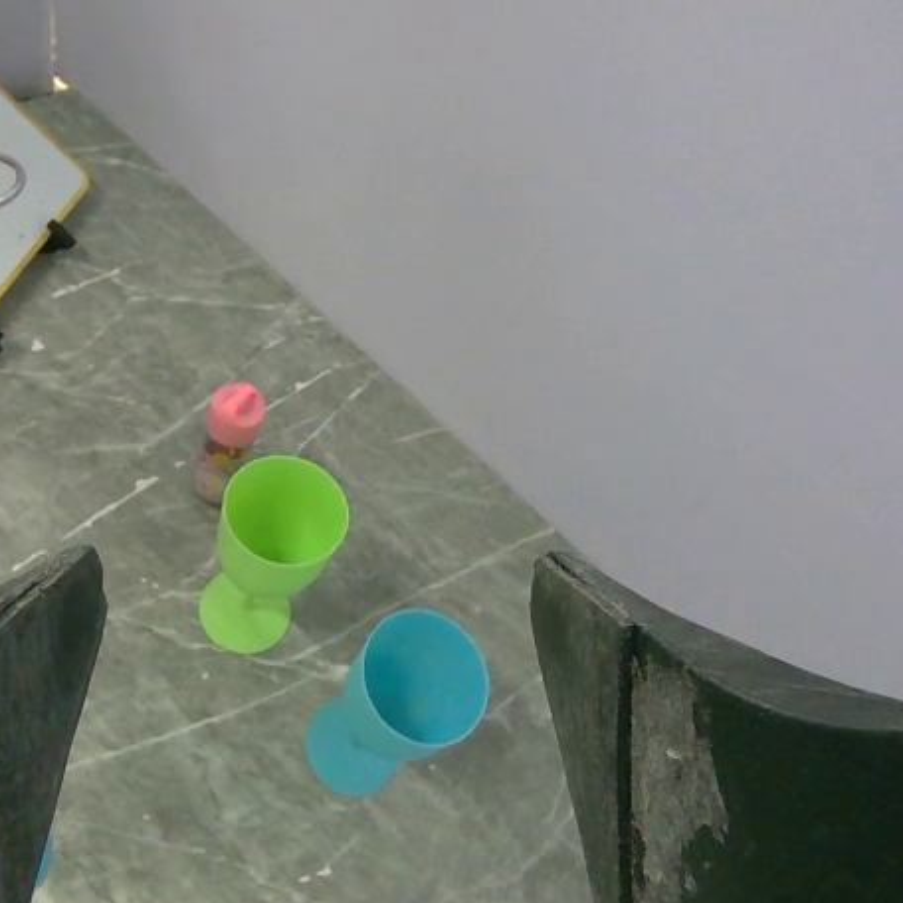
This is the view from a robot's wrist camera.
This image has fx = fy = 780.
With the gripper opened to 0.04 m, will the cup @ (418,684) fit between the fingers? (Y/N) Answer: N
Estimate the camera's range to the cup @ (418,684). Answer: The depth is 0.531 m.
